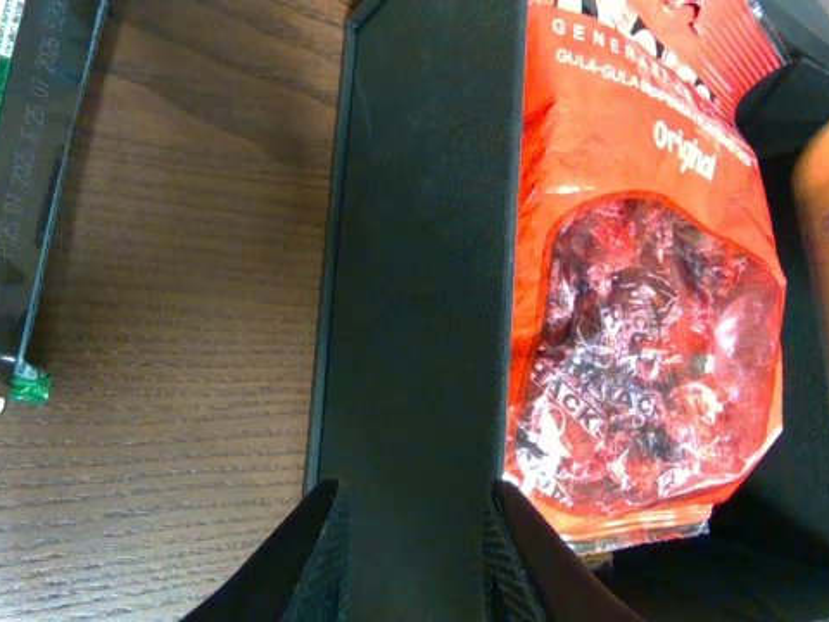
If the red bag at x=643, y=394 swapped spots with whatever lies at the centre of the frame, would the red bag at x=643, y=394 head right or left?
left
If something struck the red bag at x=643, y=394 on its left as seen in the photo, would the red bag at x=643, y=394 move toward the middle or the edge of the frame?
the edge
